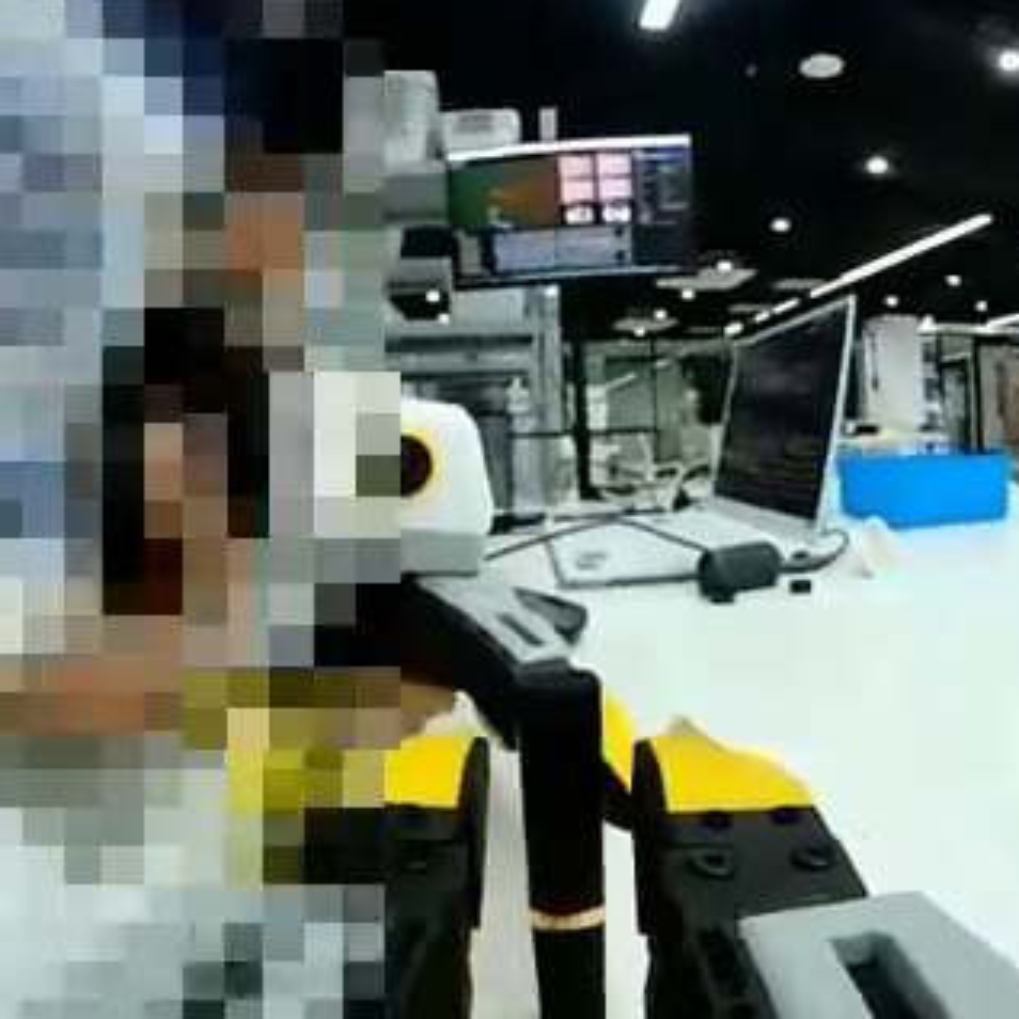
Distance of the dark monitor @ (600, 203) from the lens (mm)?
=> The camera is 1572 mm from the dark monitor @ (600, 203).
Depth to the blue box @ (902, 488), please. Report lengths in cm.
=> The depth is 84 cm.
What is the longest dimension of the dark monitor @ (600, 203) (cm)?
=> I'd put the dark monitor @ (600, 203) at 59 cm.
